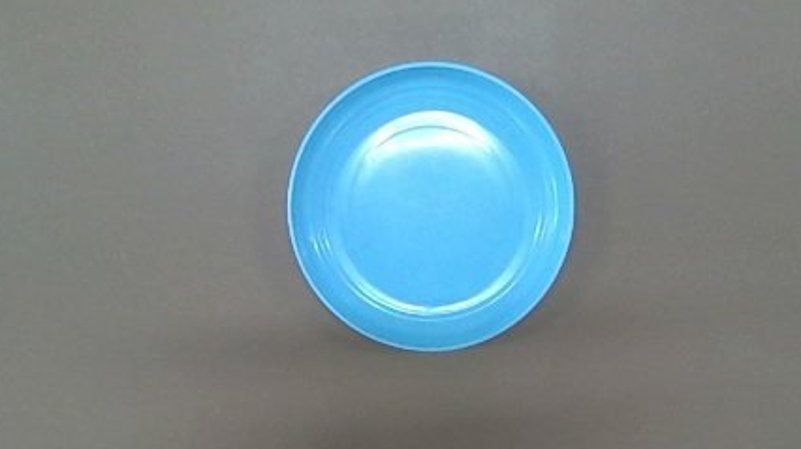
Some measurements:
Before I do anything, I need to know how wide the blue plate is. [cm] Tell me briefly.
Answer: It measures about 19.8 centimetres.
